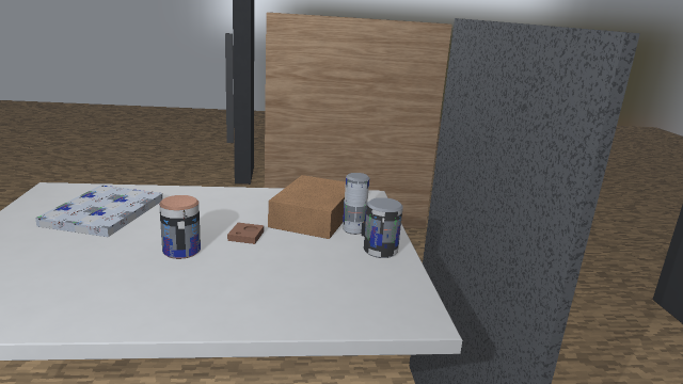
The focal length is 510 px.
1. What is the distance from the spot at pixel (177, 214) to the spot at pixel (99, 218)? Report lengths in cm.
26 cm
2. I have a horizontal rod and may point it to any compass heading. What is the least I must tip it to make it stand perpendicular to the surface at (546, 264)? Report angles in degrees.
0 deg
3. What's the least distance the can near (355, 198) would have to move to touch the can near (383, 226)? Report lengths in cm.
5 cm
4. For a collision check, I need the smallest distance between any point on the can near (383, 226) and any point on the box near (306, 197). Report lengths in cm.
8 cm
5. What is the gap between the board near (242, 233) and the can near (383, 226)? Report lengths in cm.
23 cm
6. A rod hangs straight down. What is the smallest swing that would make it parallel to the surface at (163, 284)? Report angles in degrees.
90 deg
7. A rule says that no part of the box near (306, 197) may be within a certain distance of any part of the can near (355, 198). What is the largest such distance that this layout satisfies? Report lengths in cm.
1 cm
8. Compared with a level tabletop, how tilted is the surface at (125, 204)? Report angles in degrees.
0 deg
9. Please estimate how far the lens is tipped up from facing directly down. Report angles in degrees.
70 deg
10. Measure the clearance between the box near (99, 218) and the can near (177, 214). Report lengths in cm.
14 cm
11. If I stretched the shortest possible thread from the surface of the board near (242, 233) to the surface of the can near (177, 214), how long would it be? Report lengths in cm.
6 cm
